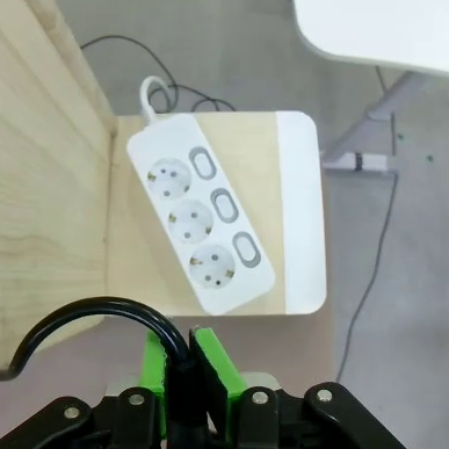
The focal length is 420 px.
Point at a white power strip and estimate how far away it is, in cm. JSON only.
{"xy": [200, 227], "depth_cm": 34.9}
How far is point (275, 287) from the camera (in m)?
0.376
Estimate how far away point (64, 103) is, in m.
0.250
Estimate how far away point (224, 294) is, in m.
0.342
